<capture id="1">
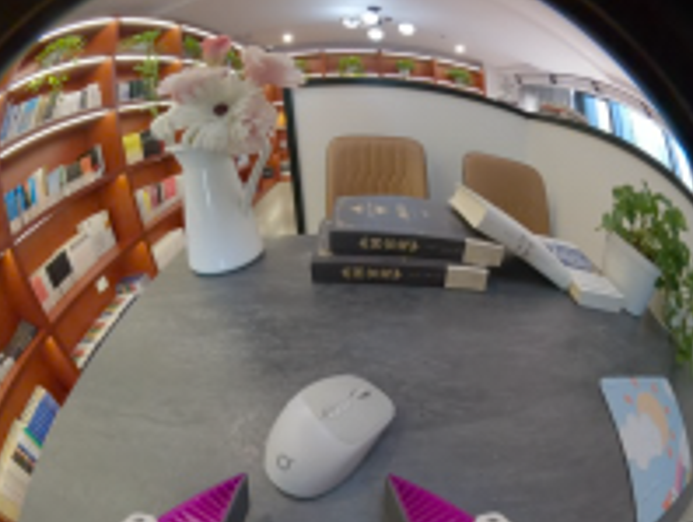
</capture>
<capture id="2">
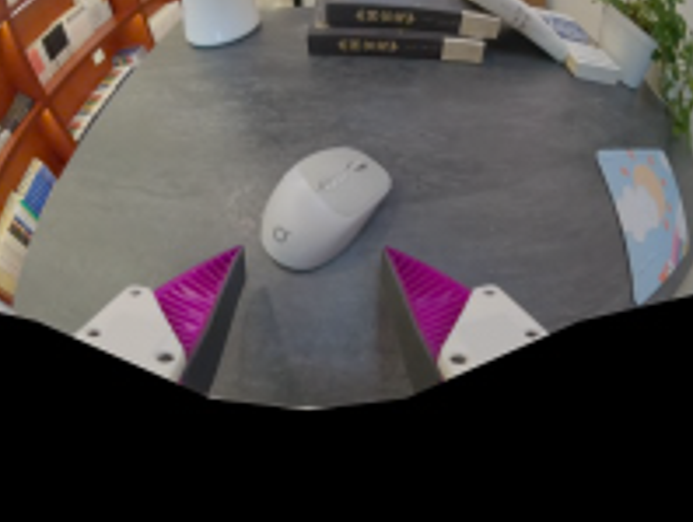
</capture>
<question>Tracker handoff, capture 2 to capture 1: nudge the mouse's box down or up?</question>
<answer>Down</answer>
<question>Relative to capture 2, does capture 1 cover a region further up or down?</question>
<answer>Up</answer>
